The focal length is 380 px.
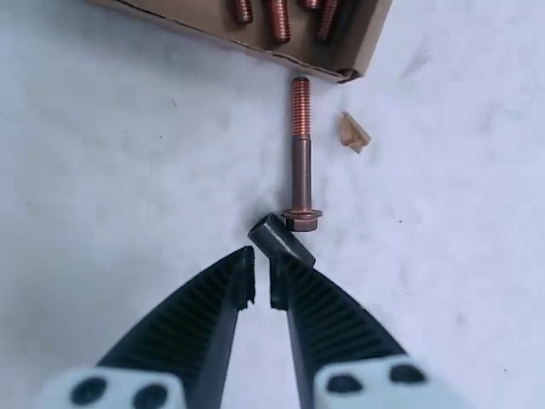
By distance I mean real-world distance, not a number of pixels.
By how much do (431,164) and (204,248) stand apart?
12.8 cm

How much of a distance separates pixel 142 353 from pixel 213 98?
141mm

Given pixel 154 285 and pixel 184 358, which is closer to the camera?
pixel 184 358

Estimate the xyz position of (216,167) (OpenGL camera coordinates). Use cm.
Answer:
(-3.3, 2.0, -20.1)

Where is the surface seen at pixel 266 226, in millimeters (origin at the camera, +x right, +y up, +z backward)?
(-7, -11, -192)

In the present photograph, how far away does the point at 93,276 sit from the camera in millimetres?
209

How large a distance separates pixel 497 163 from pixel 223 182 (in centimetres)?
14.5

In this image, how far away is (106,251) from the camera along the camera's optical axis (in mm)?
207

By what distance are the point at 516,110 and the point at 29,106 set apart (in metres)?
0.250

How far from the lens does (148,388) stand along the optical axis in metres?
0.074

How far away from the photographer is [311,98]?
0.196 metres

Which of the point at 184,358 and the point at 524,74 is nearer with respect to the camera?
the point at 184,358

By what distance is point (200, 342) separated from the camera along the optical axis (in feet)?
0.296

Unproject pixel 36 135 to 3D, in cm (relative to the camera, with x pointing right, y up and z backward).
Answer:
(-12.5, 3.6, -19.8)

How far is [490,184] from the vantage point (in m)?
0.204

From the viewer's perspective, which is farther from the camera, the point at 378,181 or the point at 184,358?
the point at 378,181

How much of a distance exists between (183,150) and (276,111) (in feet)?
0.171

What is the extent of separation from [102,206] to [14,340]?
0.093 meters

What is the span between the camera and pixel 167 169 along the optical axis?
20.1cm

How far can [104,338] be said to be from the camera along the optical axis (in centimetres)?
21.4

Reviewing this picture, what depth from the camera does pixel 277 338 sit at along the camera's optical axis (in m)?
0.216
